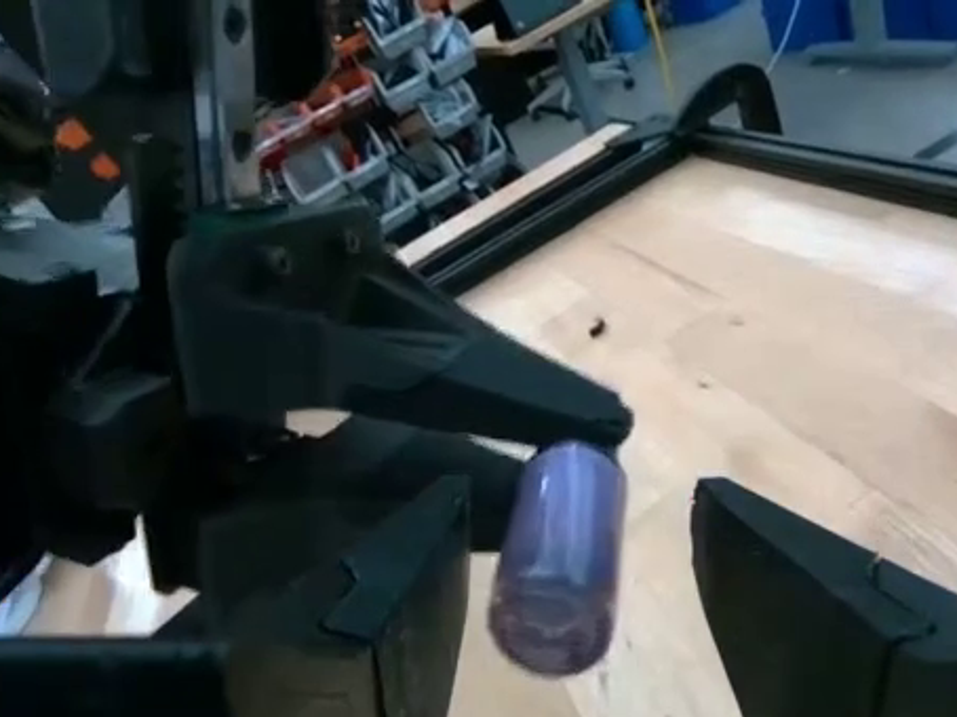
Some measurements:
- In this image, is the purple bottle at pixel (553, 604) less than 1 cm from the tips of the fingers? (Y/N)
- N.
